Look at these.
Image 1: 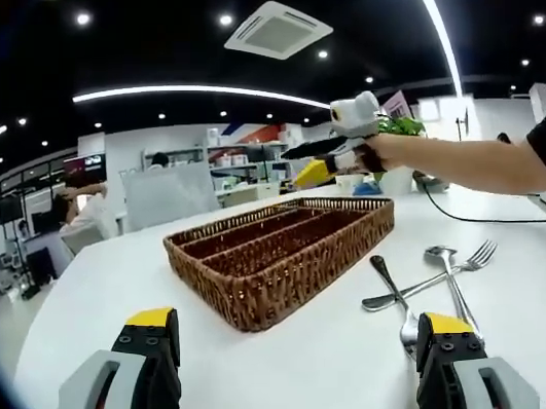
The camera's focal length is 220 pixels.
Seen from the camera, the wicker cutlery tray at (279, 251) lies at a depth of 0.283 m.
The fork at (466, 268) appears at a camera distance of 0.161 m.
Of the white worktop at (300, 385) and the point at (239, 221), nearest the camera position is the white worktop at (300, 385).
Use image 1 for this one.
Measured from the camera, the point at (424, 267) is 0.198 m away.
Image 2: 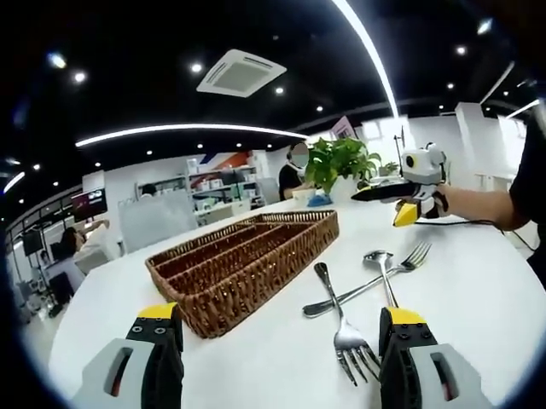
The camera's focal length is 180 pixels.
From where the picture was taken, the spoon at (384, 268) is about 0.194 m away.
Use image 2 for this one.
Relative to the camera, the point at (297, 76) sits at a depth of 2.230 m.
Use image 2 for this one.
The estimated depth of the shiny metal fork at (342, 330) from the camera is 0.125 m.
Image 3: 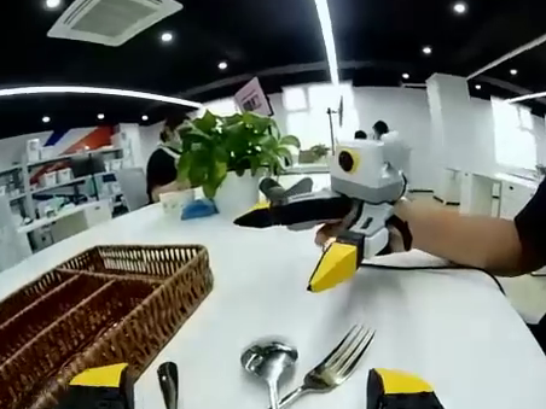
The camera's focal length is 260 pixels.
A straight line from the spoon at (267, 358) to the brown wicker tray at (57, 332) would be 0.200 m long.
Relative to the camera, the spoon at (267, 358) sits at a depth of 0.169 m.
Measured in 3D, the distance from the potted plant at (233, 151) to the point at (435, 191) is 4.271 m.
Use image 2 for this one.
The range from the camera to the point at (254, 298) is 0.181 m.
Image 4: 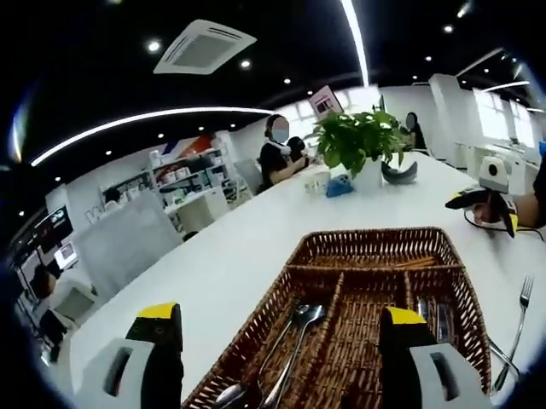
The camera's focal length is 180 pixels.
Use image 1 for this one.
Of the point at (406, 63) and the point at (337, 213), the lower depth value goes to the point at (337, 213).
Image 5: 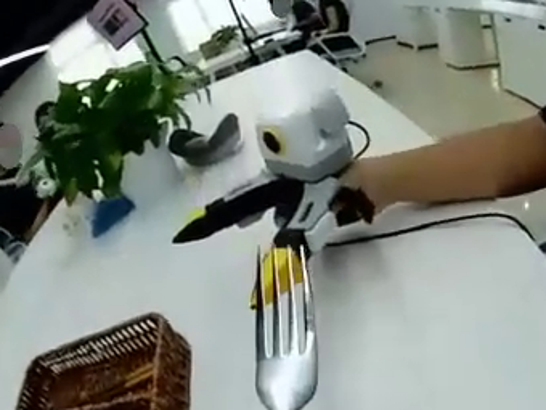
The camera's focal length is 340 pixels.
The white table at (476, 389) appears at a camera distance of 0.194 m.
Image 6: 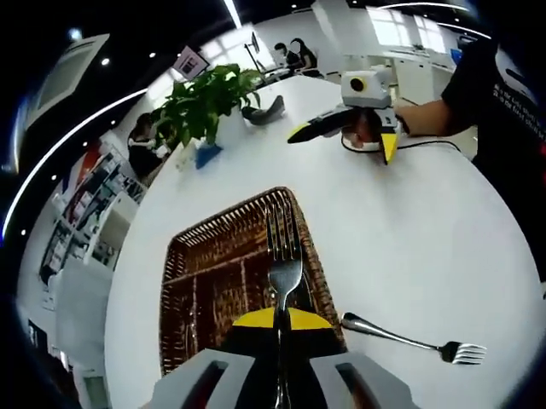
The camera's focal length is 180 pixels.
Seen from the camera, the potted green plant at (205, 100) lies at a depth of 0.400 m.
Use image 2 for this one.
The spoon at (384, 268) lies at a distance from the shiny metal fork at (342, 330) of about 0.109 m.
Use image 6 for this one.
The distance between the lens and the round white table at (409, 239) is 0.193 m.
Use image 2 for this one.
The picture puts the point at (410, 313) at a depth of 0.078 m.
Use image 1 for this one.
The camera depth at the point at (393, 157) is 0.311 m.
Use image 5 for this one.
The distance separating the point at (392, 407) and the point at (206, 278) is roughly 0.283 m.
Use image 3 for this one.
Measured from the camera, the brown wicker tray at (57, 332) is 0.151 m away.
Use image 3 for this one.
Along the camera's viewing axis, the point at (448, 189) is 3.138 m out.
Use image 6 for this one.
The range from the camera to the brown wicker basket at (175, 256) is 0.289 m.
